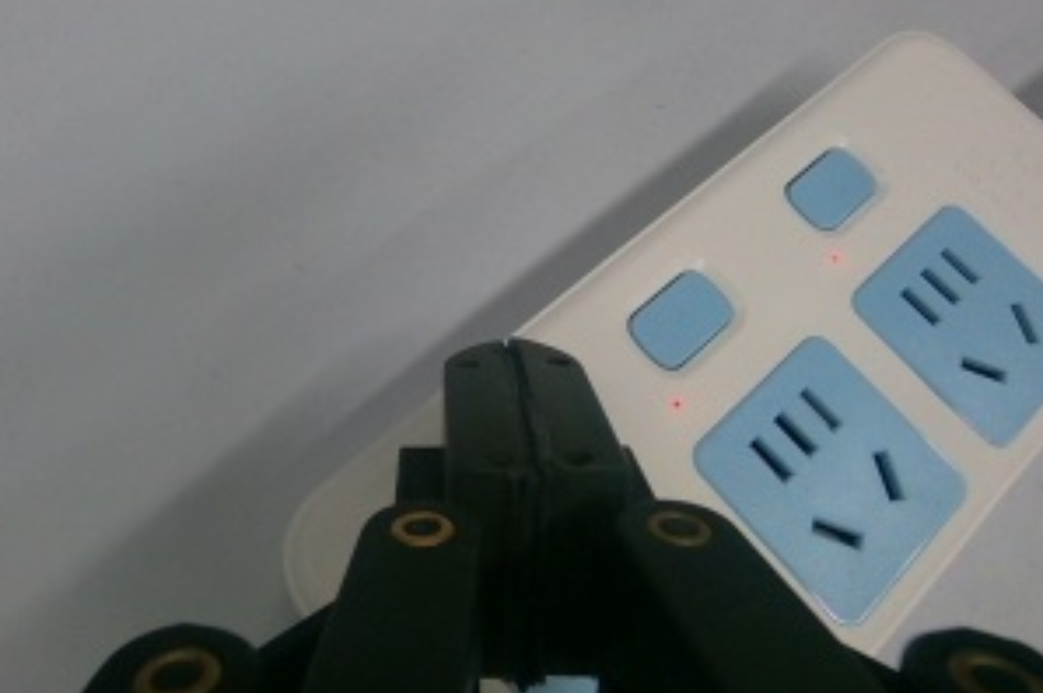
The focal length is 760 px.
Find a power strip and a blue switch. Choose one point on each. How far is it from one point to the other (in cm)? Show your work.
Power strip: pixel (852, 330), depth ≈ 12.8 cm
Blue switch: pixel (680, 316), depth ≈ 12.5 cm
Gap across the image ≈ 3.0 cm
Depth gap = 12.8 - 12.5 = 0.3 cm
Straight-line distance = √(gap across the image² + depth gap²) = √(3.0² + 0.3²) = 3.0 cm
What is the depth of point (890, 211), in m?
0.137
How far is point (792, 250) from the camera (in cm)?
13.2
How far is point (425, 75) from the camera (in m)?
0.170
